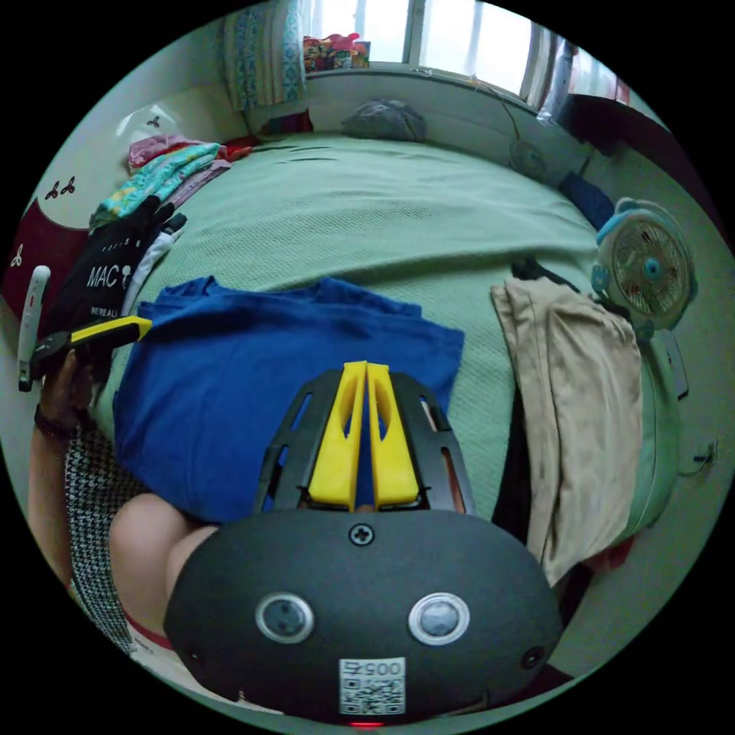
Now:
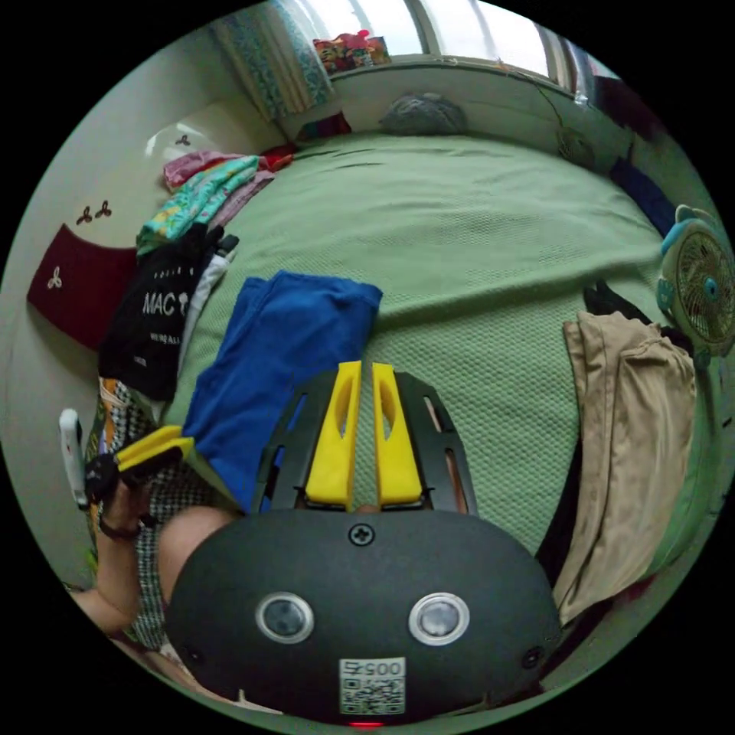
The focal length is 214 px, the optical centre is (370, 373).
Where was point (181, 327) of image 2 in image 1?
[121, 300]
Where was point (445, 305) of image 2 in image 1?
[376, 268]
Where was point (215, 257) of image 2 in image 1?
[161, 234]
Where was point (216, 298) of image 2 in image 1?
[157, 273]
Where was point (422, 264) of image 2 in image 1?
[357, 239]
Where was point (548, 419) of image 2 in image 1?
[481, 369]
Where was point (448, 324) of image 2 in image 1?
[378, 286]
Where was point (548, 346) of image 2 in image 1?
[476, 306]
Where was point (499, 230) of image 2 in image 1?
[434, 215]
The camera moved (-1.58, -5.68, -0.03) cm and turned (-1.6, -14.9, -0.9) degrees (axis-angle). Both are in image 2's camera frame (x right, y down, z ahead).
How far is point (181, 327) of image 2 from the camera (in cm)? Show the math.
Same point in image 1: (121, 300)
Lens distortion: too large to triangulate
Estimated depth ≈ 31.4 cm
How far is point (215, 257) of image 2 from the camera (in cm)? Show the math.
Same point in image 1: (161, 234)
Lens distortion: too large to triangulate
Estimated depth ≈ 36.1 cm
